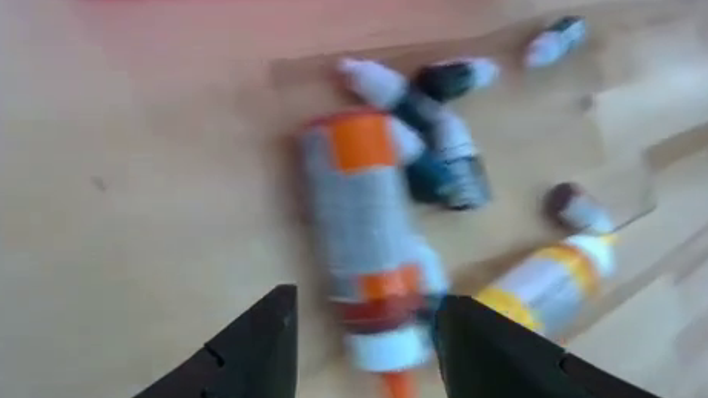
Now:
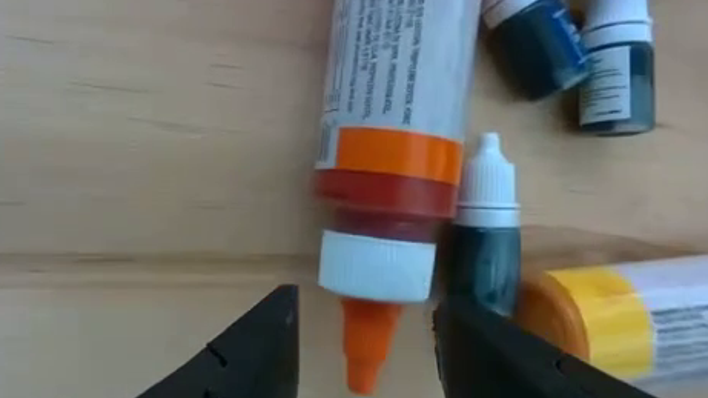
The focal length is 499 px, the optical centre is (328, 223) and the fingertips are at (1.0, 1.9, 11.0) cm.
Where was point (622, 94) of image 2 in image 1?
[471, 188]
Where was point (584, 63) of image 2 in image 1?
[449, 177]
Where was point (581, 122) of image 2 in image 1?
[451, 205]
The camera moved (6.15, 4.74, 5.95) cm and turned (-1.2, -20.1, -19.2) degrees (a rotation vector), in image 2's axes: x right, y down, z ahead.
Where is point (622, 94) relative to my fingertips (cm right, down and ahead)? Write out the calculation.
In image 1: (471, 188)
Lens distortion: small
Corrected for the turn = (471, 188) rotated by (1.2, 20.1, 19.2) degrees = (695, 261)
Shift in y = 261 - 94 = 167 px
Pixels from centre = 261 - 223 = 38 px
Depth = (focal length × move down - pixels from centre × move ahead) / shift = (499 × 4.74 - 38 × 5.95) / 167 = (2365.26 - 226.1) / 167 = 2139.16 / 167 = 12.8 cm
Right of the camera = (x - centre x) × depth / focal length = (622 - 328) × 12.8 / 499 = 7.5 cm
Down from the camera = (y - centre y) × depth / focal length = (94 - 223) × 12.8 / 499 = -3.3 cm
Offset = (right, down, depth) - fingertips = (7.5, -3.3, 12.8) - (1.0, 1.9, 11.0) = (6.5, -5.2, 1.8) cm
Between the fingers? no
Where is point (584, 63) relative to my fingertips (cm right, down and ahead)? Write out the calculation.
In image 1: (449, 177)
Lens distortion: small
Corrected for the turn = (449, 177) rotated by (1.2, 20.1, 19.2) degrees = (671, 240)
Shift in y = 240 - 63 = 177 px
Pixels from centre = 240 - 223 = 17 px
Depth = (focal length × move down - pixels from centre × move ahead) / shift = (499 × 4.74 - 17 × 5.95) / 177 = (2365.26 - 101.15) / 177 = 2264.11 / 177 = 12.8 cm
Right of the camera = (x - centre x) × depth / focal length = (584 - 328) × 12.8 / 499 = 6.6 cm
Down from the camera = (y - centre y) × depth / focal length = (63 - 223) × 12.8 / 499 = -4.1 cm
Offset = (right, down, depth) - fingertips = (6.6, -4.1, 12.8) - (1.0, 1.9, 11.0) = (5.6, -6.0, 1.8) cm
Between the fingers? no
